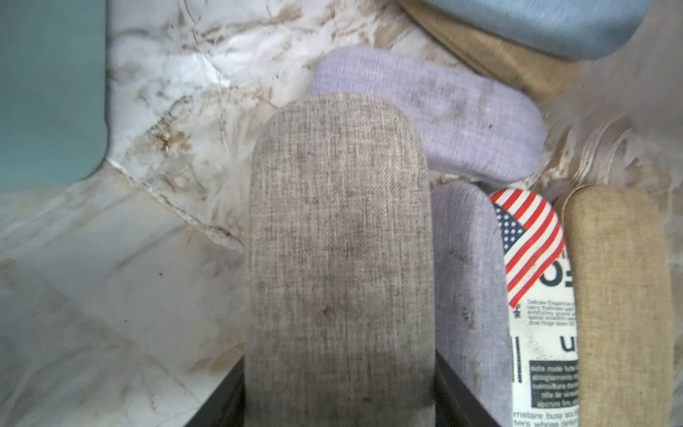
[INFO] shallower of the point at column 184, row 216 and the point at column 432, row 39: the point at column 184, row 216
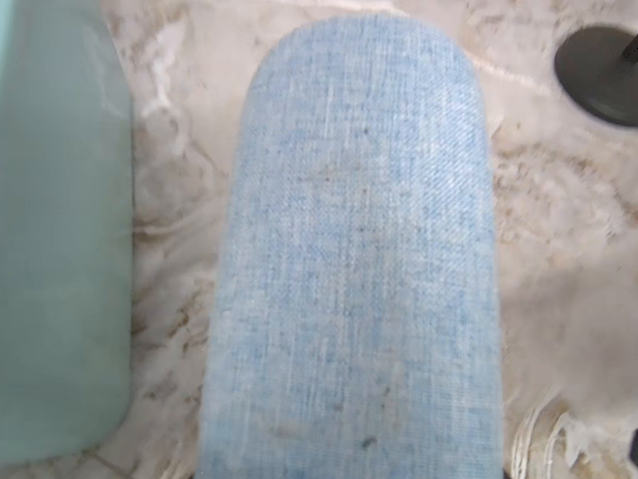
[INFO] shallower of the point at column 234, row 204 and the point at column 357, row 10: the point at column 234, row 204
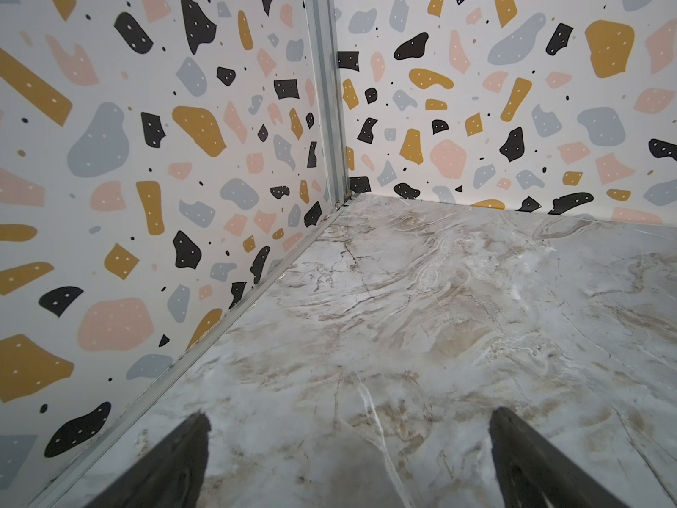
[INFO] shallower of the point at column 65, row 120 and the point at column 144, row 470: the point at column 144, row 470
